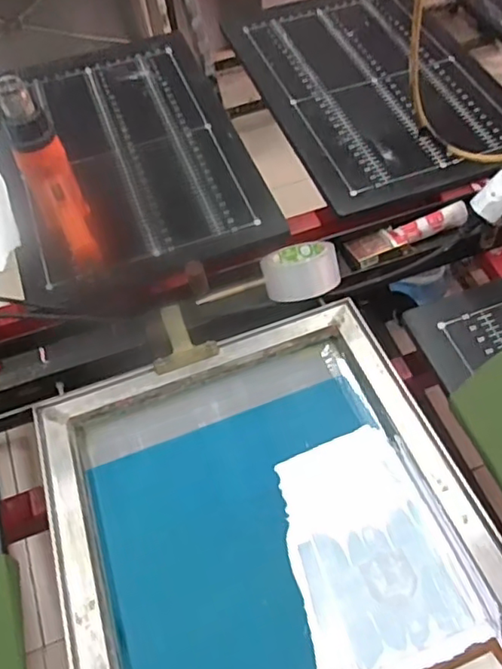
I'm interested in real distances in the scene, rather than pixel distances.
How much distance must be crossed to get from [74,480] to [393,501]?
1.150ft

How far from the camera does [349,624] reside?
1.761 ft

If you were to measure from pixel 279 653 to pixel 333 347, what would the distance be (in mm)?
354

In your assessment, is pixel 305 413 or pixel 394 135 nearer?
pixel 305 413

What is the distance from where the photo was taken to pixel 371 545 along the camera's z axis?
58.2 cm

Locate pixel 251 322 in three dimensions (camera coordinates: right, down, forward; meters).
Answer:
(0.004, -0.012, 0.779)

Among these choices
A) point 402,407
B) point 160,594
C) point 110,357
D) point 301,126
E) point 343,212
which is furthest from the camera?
point 301,126

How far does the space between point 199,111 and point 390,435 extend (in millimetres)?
680

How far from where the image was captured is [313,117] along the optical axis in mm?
1024

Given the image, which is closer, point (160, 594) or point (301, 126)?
point (160, 594)

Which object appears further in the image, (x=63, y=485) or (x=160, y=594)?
(x=63, y=485)

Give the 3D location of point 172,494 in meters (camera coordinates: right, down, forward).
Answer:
(-0.086, 0.184, 0.666)

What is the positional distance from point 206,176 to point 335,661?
0.722m

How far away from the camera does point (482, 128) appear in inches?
38.61

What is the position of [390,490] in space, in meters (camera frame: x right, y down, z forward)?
(0.151, 0.169, 0.615)

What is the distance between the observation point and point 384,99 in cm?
103.4

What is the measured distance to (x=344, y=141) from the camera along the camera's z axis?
3.245ft

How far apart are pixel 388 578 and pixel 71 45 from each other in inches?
87.64

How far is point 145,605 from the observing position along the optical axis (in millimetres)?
579

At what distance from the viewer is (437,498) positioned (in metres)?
0.583

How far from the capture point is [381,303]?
1.629 meters

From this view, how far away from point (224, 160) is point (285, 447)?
0.522 metres

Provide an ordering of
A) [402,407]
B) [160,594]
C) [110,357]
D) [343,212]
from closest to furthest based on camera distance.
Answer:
1. [160,594]
2. [402,407]
3. [110,357]
4. [343,212]
